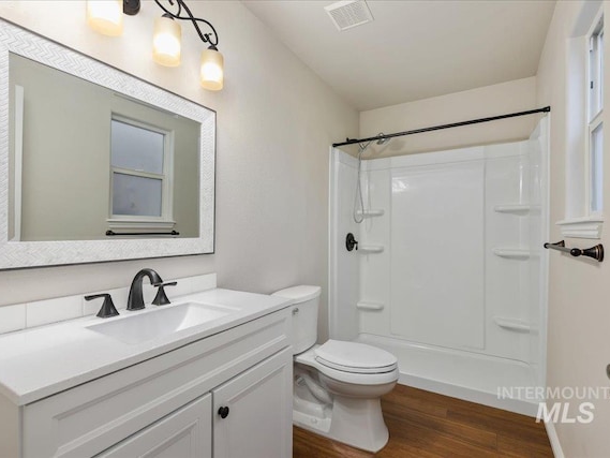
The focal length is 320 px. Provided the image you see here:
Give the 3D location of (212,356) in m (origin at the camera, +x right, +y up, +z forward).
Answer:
(-0.29, -0.40, 1.00)

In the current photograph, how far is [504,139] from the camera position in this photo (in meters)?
2.70

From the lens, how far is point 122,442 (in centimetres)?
75

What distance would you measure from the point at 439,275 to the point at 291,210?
1.51 m

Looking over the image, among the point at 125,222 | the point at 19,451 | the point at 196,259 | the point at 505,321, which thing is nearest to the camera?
the point at 19,451

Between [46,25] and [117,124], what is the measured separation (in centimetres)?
34

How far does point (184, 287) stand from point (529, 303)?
8.08 ft

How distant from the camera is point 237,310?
3.92ft

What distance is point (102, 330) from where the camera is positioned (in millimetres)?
1039

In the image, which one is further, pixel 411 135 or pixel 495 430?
pixel 411 135

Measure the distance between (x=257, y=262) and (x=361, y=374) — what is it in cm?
83

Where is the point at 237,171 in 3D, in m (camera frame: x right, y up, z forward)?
(-0.37, 0.31, 1.75)

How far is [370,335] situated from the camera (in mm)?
3095

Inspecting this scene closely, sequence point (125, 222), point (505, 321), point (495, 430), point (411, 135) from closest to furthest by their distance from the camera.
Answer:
point (125, 222)
point (495, 430)
point (505, 321)
point (411, 135)

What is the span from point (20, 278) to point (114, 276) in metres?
0.28

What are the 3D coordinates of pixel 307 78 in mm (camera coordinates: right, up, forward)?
(14, 1111, 2403)

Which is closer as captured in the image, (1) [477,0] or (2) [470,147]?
(1) [477,0]

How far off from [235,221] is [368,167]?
5.95 feet

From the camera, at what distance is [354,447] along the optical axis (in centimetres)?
176

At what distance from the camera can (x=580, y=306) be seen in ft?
4.24

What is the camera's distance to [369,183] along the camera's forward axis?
3.17 m

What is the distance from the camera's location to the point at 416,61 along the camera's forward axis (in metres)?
2.35
